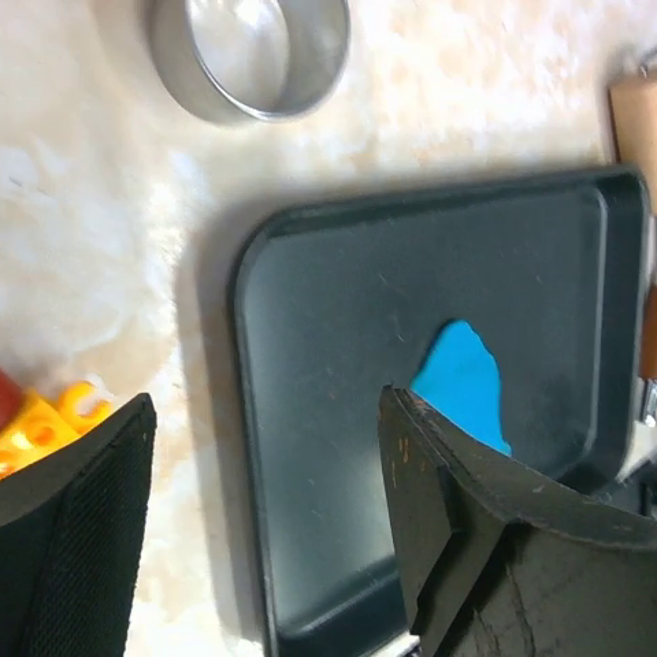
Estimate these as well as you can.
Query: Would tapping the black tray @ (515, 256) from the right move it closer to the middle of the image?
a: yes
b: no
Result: a: yes
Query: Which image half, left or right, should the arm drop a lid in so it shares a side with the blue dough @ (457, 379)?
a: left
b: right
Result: b: right
